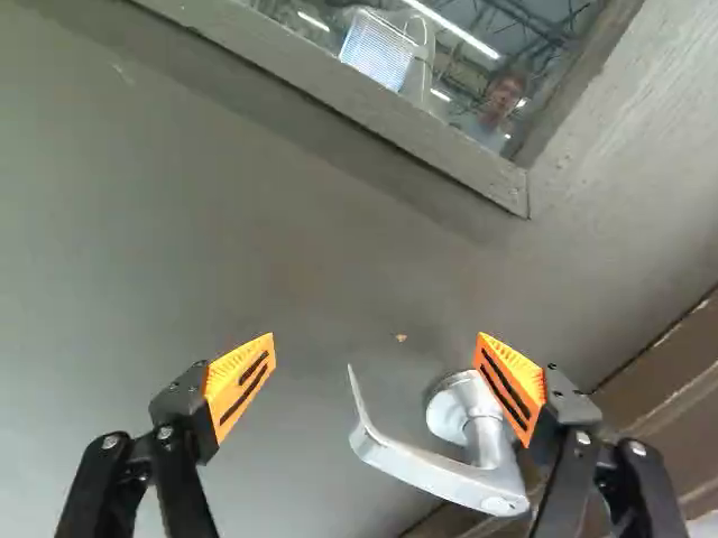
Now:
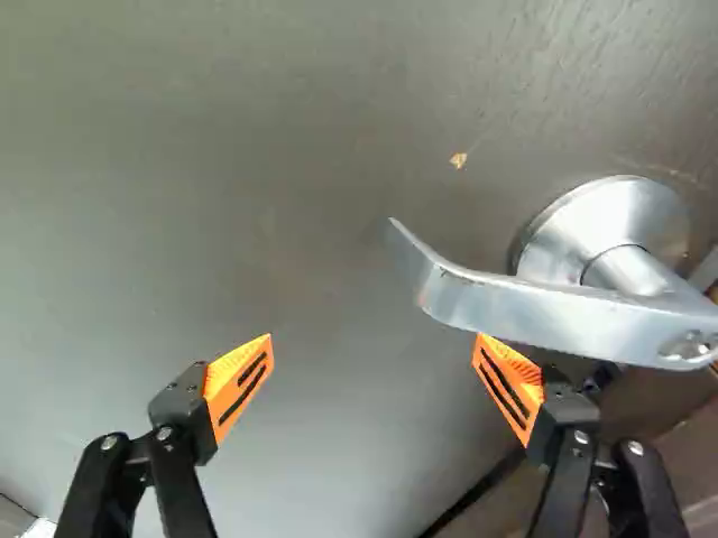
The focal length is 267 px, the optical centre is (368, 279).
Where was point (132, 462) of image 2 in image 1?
on the gripper
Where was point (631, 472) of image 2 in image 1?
on the gripper
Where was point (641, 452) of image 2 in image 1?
on the gripper
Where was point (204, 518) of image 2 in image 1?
on the gripper
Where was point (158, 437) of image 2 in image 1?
on the gripper
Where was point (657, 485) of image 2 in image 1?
on the gripper
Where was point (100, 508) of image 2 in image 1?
on the gripper
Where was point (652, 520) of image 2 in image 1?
on the gripper
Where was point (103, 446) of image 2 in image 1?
on the gripper
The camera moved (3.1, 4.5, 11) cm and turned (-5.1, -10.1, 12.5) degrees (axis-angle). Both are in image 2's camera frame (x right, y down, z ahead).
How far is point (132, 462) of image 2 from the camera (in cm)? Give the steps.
Match in image 1: it moves with the camera, so can't triangulate
Depth ≈ 9.8 cm
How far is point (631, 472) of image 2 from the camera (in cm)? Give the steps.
Match in image 1: it moves with the camera, so can't triangulate
Depth ≈ 9.1 cm
